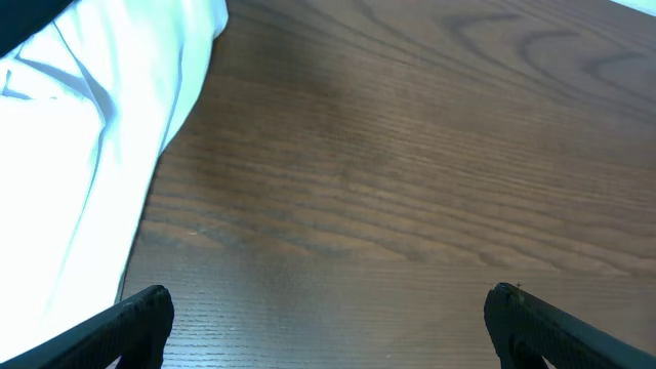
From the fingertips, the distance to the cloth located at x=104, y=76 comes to 8.9 inches.
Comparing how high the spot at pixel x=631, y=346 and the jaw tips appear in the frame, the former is lower.
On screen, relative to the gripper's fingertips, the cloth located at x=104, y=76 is higher.
